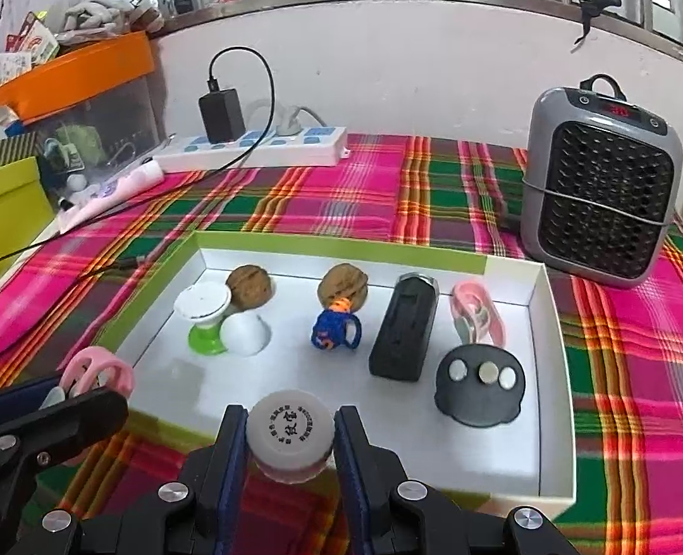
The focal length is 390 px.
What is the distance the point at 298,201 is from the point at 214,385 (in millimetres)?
203

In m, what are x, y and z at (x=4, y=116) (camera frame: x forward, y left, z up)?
(0.397, 0.505, 0.276)

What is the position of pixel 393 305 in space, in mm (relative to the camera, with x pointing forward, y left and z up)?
(215, -29, -15)

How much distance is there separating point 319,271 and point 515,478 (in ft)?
0.566

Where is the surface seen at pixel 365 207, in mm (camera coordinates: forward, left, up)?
(344, -22, 63)

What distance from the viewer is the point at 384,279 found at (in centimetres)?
24.8

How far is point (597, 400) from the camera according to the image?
0.177m

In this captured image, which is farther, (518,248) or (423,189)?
(423,189)

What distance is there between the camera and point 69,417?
0.094 meters

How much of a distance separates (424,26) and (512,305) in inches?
16.55

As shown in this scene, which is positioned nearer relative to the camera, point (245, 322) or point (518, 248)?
point (245, 322)

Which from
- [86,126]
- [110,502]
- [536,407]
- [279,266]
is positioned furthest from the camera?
[86,126]

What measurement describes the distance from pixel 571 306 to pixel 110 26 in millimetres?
608

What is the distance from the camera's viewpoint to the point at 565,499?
0.355 ft

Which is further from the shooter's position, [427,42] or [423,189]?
[427,42]

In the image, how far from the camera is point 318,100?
549mm

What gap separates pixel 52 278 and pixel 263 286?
0.779 ft

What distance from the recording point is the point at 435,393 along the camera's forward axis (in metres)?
0.177

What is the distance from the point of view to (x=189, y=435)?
0.142m

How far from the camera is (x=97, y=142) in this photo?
1.537 ft

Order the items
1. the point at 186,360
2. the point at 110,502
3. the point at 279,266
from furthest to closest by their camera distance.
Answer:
1. the point at 279,266
2. the point at 186,360
3. the point at 110,502

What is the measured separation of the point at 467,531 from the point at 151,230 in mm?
367

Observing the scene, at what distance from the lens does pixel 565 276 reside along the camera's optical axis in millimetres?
254
